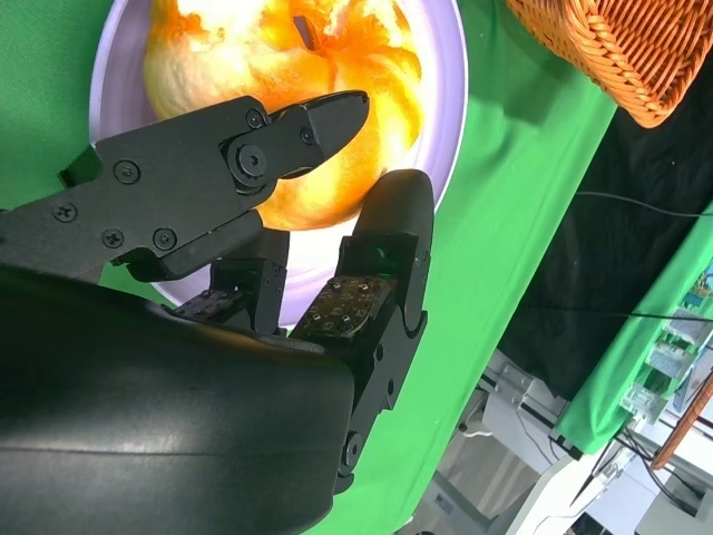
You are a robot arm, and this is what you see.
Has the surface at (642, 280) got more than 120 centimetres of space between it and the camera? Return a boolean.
False

